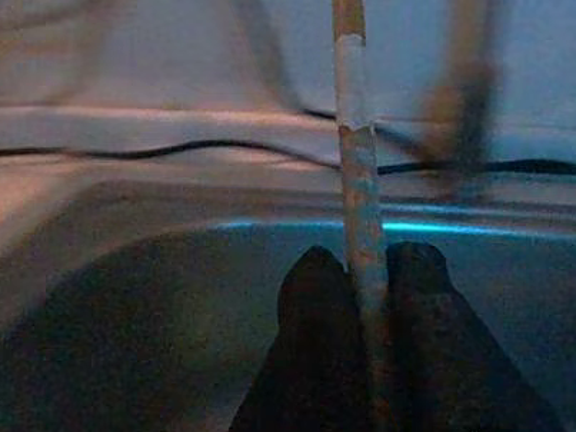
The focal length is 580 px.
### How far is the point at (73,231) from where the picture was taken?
35.4 cm.

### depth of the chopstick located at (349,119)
11.6 cm.

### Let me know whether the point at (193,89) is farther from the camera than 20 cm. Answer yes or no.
Yes.

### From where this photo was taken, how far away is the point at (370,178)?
10.6 cm.

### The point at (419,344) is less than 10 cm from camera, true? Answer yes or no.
Yes.

